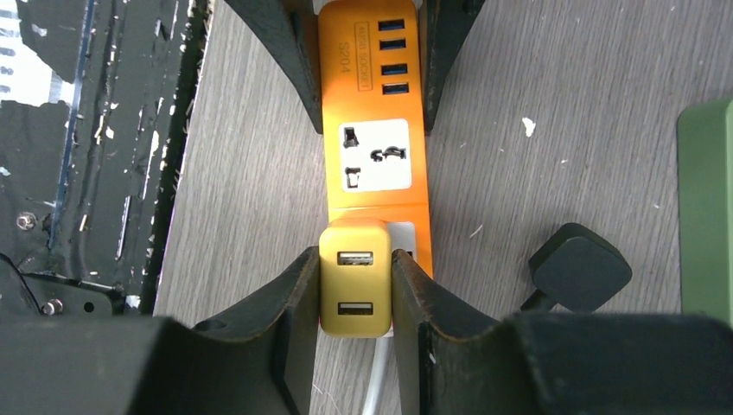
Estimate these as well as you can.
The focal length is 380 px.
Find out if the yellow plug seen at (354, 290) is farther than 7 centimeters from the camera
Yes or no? yes
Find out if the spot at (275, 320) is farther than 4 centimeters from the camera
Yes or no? yes
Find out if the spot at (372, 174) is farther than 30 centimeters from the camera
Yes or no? no
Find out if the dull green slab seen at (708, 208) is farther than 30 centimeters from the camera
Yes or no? no
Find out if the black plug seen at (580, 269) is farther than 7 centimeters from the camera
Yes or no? yes
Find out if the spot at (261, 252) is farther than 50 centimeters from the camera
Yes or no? no
